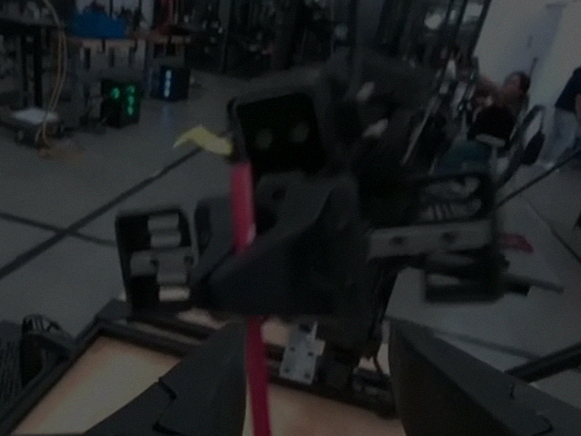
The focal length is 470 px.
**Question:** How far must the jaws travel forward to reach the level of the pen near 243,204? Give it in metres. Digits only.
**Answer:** 0.06

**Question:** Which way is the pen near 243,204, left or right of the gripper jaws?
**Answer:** left

